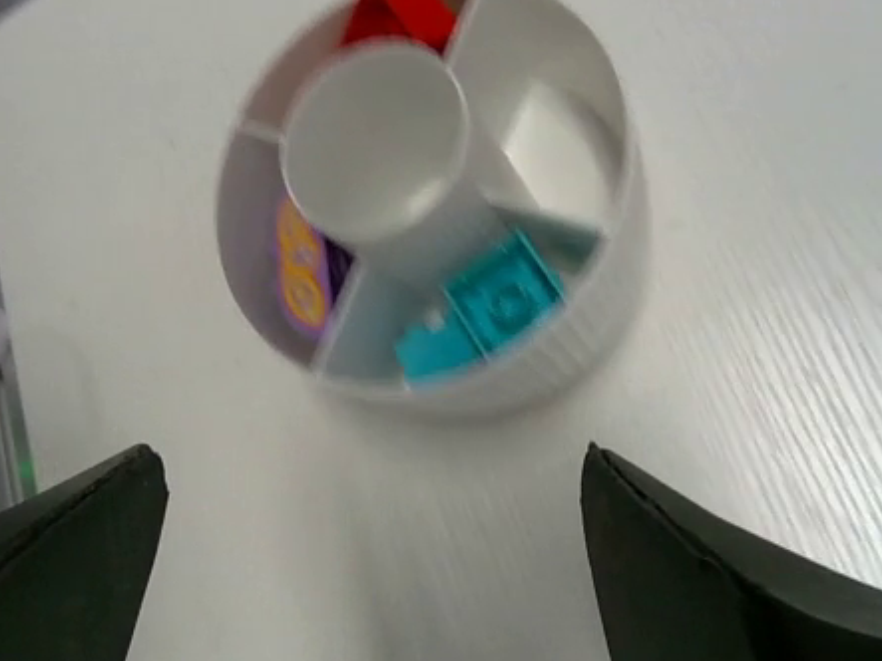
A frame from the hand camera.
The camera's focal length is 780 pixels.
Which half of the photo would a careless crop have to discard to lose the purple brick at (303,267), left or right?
left
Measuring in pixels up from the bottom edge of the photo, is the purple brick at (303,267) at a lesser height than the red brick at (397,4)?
yes
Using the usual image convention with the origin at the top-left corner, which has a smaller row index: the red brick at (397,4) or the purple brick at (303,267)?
the red brick
